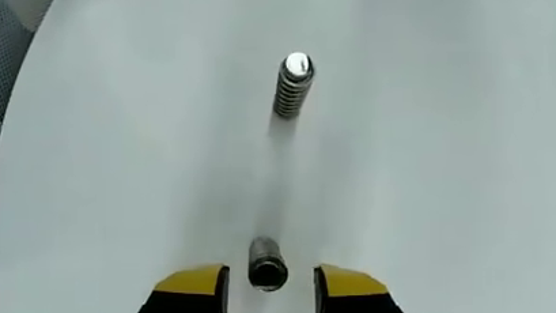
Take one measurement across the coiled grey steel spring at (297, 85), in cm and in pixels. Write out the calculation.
Actual size ≈ 1.5 cm
Edges: (278, 81), (309, 89)
Size in pixels = √((309 - 278)² + (89 - 81)²) = 32 px
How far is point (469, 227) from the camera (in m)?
0.16
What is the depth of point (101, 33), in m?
0.18
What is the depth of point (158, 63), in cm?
17.7
